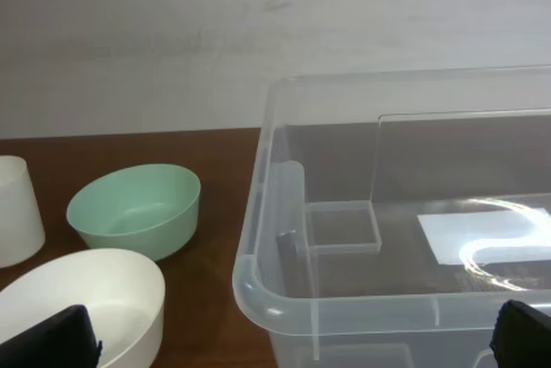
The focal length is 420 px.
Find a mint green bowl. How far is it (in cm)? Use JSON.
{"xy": [133, 211], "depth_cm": 43.2}
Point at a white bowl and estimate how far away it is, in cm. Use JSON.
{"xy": [101, 279], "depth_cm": 31.5}
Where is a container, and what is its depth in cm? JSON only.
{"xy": [462, 190], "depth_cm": 42.1}
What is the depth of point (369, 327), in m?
0.149
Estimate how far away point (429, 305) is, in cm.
15.1
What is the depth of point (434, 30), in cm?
56.4
